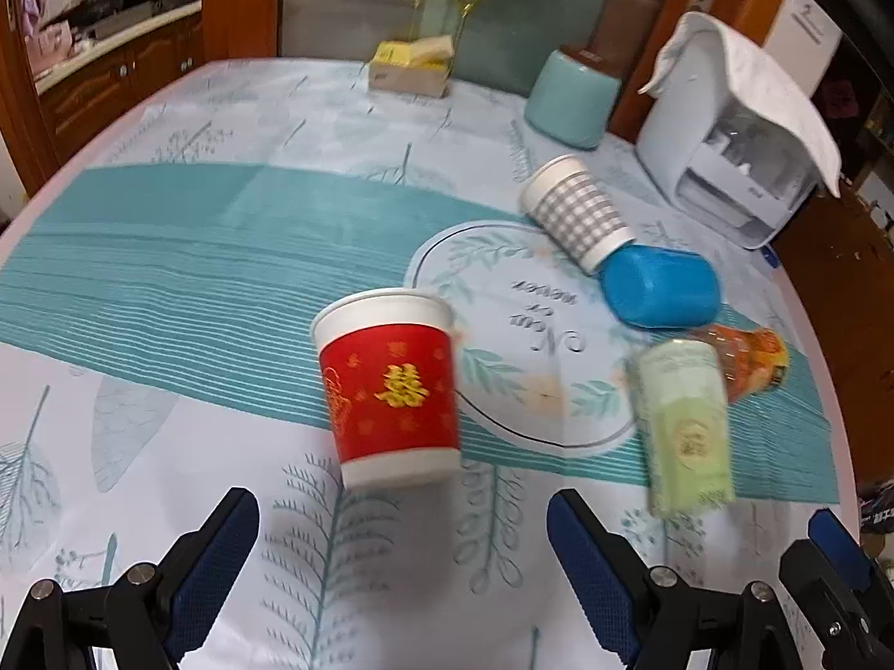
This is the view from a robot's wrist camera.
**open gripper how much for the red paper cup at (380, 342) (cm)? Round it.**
5 cm

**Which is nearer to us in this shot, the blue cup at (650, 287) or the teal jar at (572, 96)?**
the blue cup

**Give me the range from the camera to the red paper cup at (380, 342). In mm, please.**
158 mm

